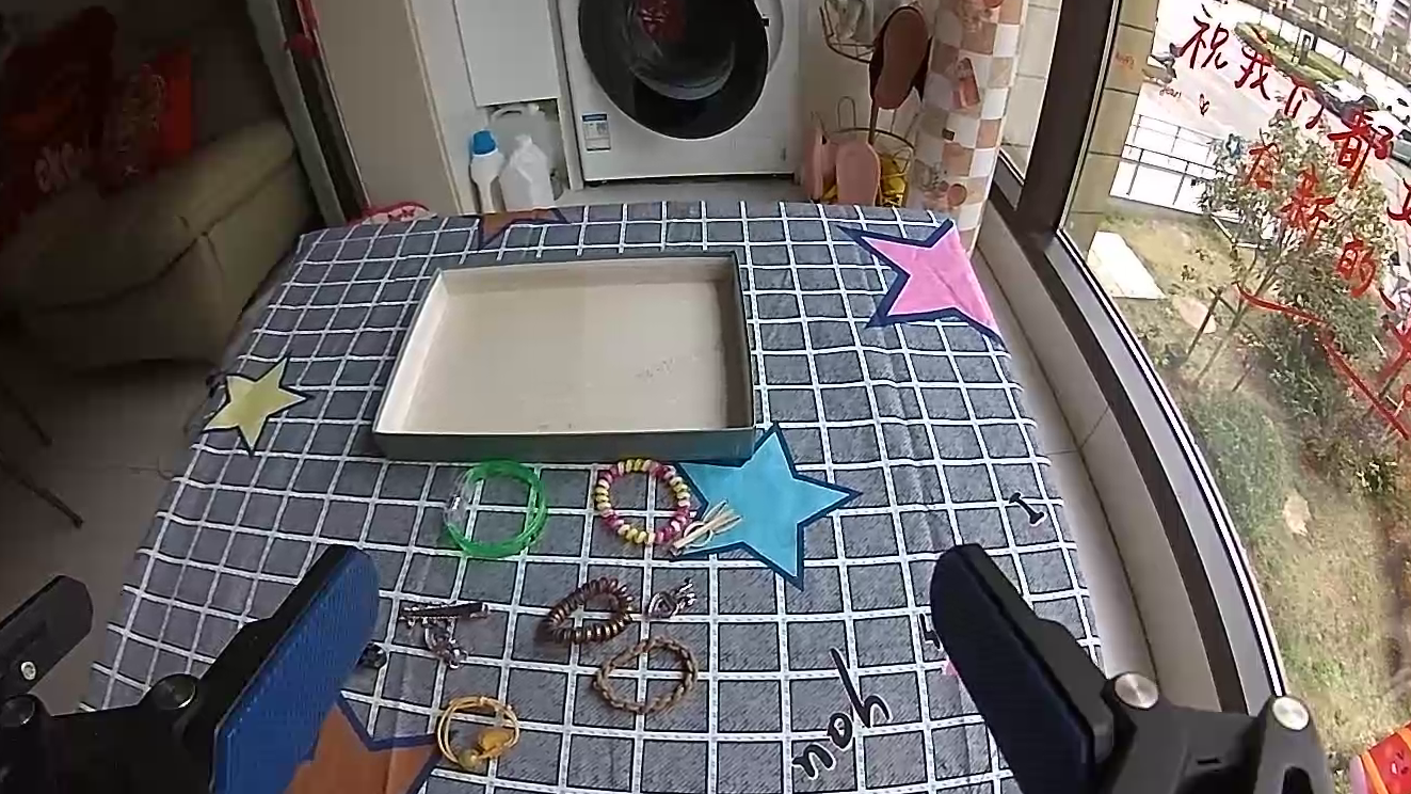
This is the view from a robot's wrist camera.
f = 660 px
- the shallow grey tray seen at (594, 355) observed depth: 55cm
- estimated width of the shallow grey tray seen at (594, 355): 30cm
